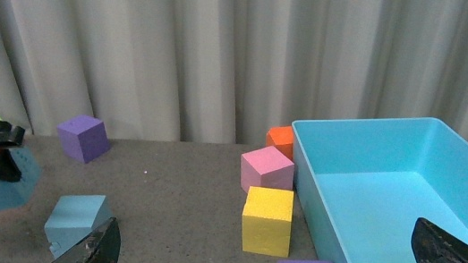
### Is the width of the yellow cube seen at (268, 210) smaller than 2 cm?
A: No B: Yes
A

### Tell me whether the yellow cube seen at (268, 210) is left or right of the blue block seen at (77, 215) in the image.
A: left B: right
B

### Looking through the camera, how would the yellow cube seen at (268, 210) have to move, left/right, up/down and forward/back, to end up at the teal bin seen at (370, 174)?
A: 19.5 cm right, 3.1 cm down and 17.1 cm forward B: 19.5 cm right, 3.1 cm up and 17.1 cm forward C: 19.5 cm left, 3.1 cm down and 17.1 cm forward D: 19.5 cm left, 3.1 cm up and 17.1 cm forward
B

